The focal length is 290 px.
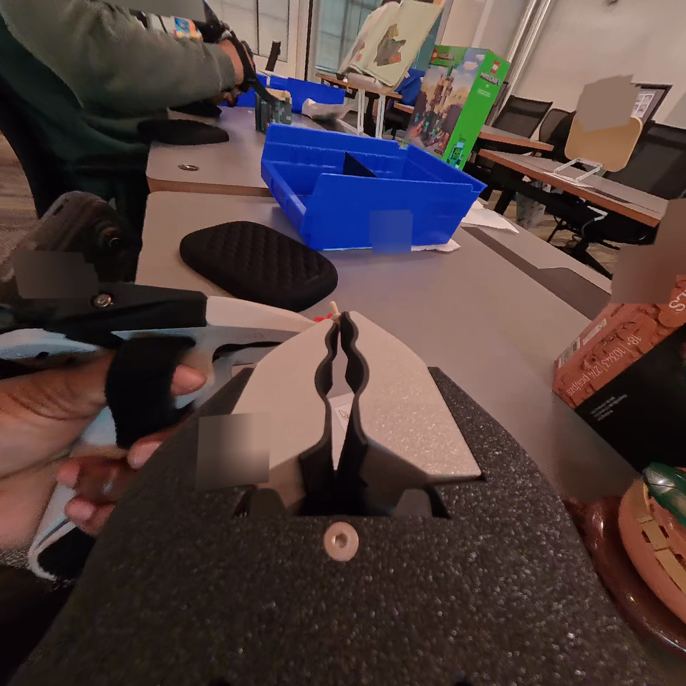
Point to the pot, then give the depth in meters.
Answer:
(653, 538), 0.142 meters

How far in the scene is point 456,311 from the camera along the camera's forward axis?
36.6 cm

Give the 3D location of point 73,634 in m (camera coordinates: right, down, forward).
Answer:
(-0.040, 0.043, 0.042)

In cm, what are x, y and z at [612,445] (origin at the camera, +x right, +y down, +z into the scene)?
(23.6, 9.0, 25.2)

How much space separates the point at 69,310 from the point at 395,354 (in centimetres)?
12.5

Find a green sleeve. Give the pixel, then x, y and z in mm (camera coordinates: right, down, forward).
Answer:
[111,74], at (-399, -463, 496)

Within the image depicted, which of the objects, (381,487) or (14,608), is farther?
(14,608)

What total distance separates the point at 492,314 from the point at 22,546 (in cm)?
43.6

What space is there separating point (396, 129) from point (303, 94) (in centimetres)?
280.8

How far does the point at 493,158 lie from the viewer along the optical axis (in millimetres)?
1794

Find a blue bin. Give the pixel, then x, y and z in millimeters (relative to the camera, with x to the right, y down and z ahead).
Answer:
[371,200], at (37, -185, 374)

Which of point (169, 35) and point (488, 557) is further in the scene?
point (169, 35)

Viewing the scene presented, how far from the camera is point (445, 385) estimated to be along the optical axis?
88mm

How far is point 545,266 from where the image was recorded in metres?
0.530

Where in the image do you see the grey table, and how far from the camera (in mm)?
(464, 297), 396 mm

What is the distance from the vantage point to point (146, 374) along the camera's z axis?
113mm

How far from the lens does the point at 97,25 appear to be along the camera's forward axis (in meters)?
0.456

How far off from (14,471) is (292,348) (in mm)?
121

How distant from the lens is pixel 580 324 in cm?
40.2

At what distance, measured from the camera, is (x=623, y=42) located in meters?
3.365

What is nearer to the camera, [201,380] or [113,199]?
[201,380]
